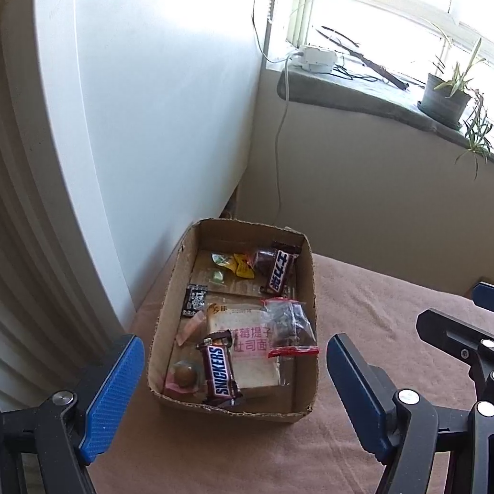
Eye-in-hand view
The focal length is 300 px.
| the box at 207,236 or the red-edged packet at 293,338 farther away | the box |
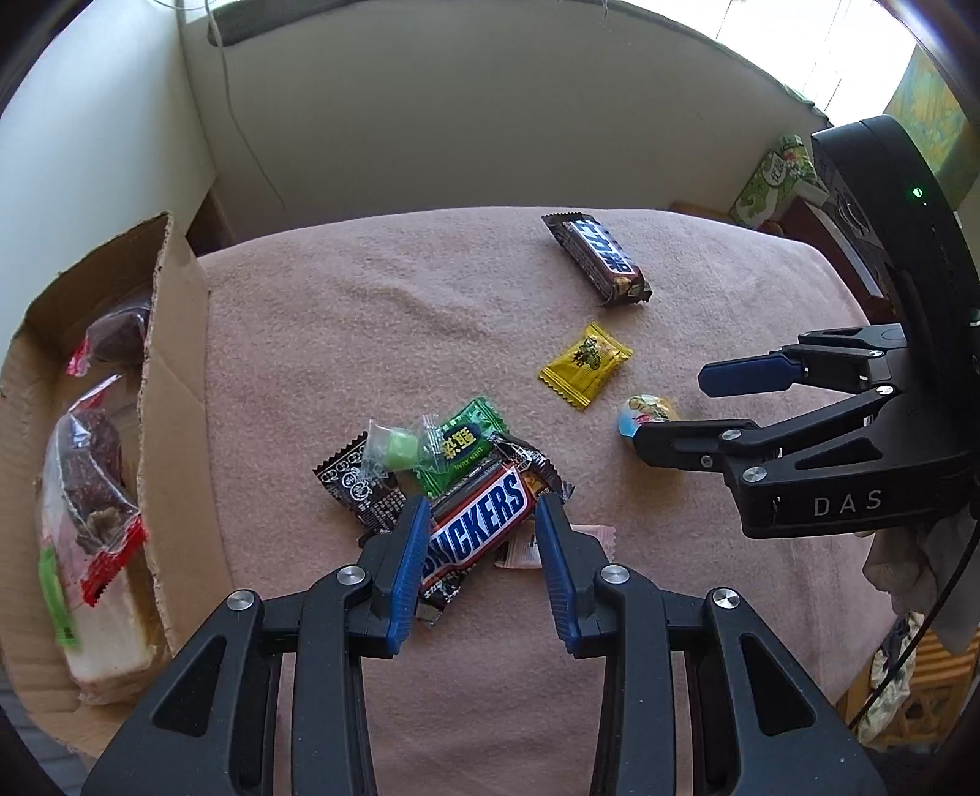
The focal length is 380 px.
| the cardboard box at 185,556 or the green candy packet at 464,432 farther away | the green candy packet |
